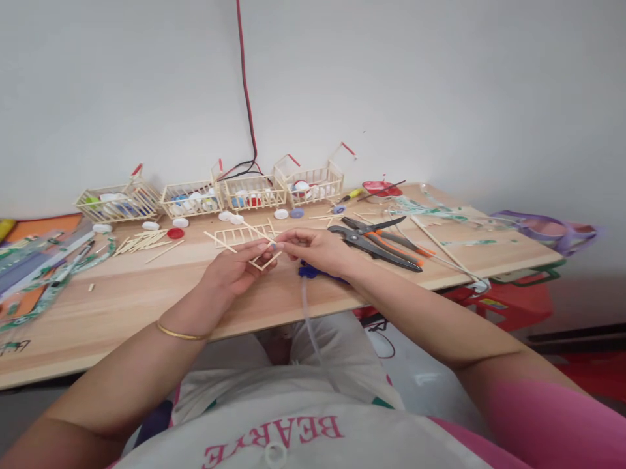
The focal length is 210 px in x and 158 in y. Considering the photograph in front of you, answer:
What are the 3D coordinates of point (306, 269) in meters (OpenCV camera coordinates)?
(-0.013, 0.080, 0.361)

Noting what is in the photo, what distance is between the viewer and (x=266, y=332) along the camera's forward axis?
0.928 metres

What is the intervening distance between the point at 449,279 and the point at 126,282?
1.869ft

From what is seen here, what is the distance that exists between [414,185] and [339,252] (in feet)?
1.704

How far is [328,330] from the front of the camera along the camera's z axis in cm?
49.2

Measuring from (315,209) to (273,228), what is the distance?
145 mm

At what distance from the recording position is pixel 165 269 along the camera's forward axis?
1.069 ft

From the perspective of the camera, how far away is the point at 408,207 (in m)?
0.606

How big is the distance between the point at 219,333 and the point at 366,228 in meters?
0.371

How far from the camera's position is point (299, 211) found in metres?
0.488

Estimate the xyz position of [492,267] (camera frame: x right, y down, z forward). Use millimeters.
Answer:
(337, 84, 484)

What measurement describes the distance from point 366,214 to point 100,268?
586 mm

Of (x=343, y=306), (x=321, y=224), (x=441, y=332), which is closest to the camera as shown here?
(x=441, y=332)

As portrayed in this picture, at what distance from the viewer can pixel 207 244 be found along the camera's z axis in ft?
1.267

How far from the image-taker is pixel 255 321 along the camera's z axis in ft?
0.968

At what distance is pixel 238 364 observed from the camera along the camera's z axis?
411 mm

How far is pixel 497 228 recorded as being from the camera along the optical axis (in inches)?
23.14

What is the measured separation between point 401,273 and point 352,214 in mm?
210

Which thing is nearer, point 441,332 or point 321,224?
point 441,332

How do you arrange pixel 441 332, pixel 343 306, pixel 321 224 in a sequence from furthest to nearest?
pixel 321 224 > pixel 343 306 > pixel 441 332

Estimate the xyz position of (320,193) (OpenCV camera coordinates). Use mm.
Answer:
(14, -122, 482)

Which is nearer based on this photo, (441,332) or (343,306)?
(441,332)
